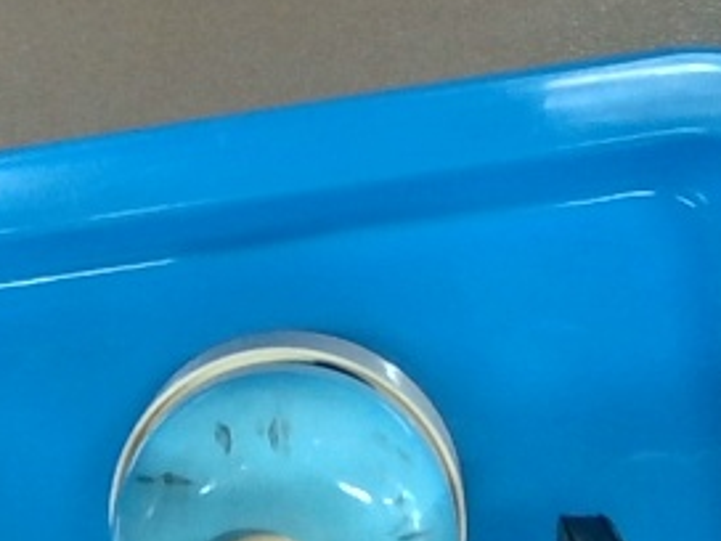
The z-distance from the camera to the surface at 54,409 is 20.0 cm.
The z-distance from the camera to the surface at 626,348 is 19.5 cm.
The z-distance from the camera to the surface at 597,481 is 19.9 cm.
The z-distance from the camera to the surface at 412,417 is 18.4 cm.
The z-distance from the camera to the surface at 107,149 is 16.3 cm.
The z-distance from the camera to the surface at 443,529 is 17.4 cm.
